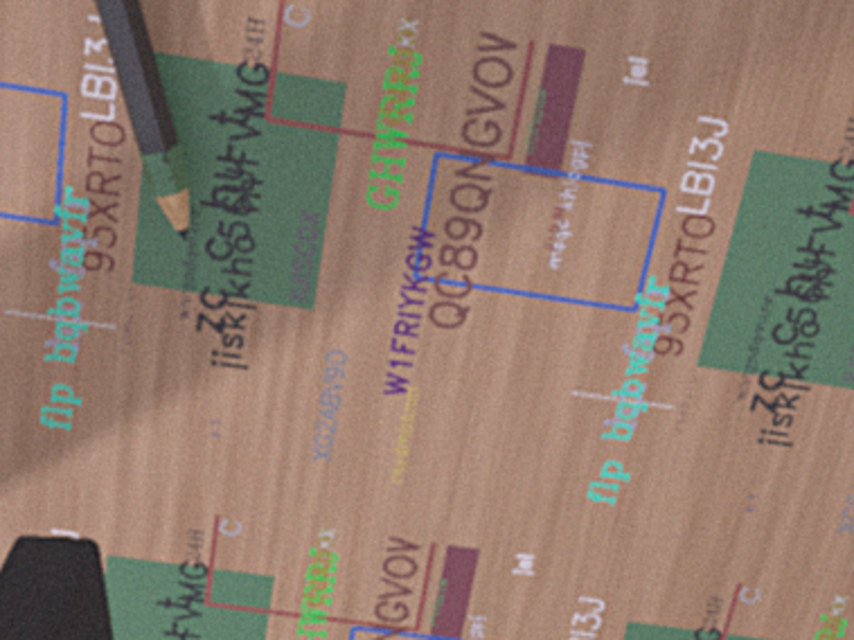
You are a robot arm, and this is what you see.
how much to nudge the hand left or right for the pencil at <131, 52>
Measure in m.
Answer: 0.103m to the left
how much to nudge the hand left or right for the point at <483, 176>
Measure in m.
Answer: 0.017m to the left
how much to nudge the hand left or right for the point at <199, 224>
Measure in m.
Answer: 0.093m to the left
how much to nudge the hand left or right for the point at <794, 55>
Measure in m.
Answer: 0.064m to the right
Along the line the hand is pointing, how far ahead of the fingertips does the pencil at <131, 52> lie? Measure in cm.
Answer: ~20.3cm
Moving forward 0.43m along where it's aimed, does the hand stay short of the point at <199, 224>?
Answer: No
